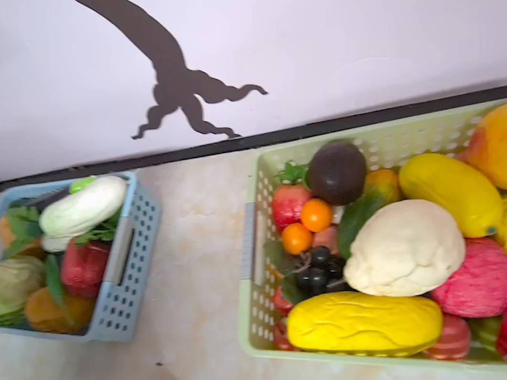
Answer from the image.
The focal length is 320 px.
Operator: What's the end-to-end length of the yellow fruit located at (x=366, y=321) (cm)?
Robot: Somewhere around 12.1cm.
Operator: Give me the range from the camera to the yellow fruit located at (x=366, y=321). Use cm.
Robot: The yellow fruit located at (x=366, y=321) sits about 25.6cm away.
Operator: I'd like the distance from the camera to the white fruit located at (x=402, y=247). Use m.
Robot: Approximately 0.236m.
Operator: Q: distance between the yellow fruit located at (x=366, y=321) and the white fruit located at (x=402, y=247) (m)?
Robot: About 0.063m, straight-line.
